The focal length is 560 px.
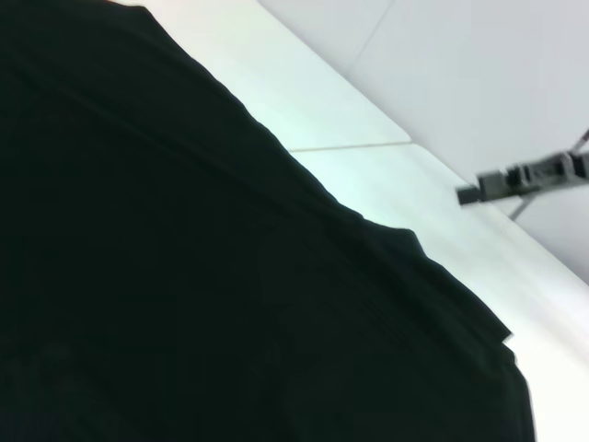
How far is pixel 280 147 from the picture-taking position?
64.3 centimetres

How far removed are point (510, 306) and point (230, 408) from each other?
1.371ft

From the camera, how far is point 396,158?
2.726 feet

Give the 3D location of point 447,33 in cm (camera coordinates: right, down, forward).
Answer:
(25.1, -30.0, 89.1)

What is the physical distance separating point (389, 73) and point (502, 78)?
189 mm

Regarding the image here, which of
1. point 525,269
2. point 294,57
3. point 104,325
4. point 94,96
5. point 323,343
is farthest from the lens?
point 294,57

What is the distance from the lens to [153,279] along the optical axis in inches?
15.06

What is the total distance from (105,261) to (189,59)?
0.404 meters

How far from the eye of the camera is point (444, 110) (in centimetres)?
91.8

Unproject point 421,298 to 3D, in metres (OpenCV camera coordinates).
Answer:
(0.125, 0.070, 0.527)

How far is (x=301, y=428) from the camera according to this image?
34.7 centimetres

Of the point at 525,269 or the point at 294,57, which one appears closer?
the point at 525,269

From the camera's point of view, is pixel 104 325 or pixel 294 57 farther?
pixel 294 57

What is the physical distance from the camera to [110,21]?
2.207 ft

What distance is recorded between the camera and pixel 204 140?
1.872 ft

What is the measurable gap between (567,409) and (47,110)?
0.536 meters

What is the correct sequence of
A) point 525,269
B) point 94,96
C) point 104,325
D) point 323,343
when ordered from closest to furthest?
point 104,325, point 323,343, point 94,96, point 525,269

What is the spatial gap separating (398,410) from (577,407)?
0.245 m

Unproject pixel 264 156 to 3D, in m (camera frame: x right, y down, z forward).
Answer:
(-0.026, -0.074, 0.610)

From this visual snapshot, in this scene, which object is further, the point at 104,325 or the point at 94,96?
the point at 94,96

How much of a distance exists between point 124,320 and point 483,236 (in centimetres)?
56.2

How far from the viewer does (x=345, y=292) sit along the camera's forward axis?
48.4 cm

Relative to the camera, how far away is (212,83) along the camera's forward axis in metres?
0.687
